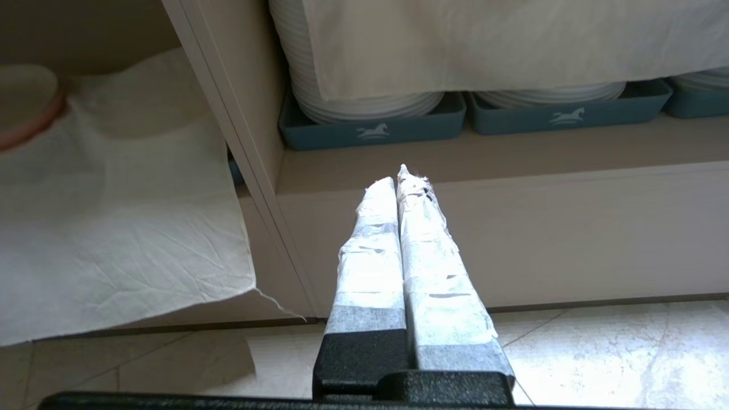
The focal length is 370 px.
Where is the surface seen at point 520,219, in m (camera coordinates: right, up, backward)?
(0.219, -0.018, -0.513)

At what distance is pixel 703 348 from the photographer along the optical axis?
67.4 centimetres

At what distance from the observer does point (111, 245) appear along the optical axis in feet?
1.53

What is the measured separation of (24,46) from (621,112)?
93.1 centimetres

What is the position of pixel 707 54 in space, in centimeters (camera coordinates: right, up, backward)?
(41.1, 18.3, -43.1)

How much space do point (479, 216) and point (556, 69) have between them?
205mm

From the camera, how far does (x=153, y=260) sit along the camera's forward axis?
0.47 m

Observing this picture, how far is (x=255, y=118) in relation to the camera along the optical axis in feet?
1.36

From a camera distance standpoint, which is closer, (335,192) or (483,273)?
(335,192)

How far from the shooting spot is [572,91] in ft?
1.54

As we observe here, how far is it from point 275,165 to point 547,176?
348 millimetres

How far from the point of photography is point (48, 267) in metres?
0.47

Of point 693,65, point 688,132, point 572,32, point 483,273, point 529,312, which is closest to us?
point 572,32

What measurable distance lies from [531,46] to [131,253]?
1.809 ft

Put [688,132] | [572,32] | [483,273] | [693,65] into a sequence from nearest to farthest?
[572,32] → [693,65] → [688,132] → [483,273]

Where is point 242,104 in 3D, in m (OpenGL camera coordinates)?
(-0.127, 0.107, -0.379)

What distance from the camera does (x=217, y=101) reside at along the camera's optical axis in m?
0.36

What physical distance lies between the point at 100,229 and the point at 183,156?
5.72 inches

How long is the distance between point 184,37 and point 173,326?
2.180ft

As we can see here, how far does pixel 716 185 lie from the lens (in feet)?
1.58

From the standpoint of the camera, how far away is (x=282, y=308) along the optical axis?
2.284 ft

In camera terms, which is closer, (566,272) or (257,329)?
(566,272)

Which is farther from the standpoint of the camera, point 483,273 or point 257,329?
point 257,329
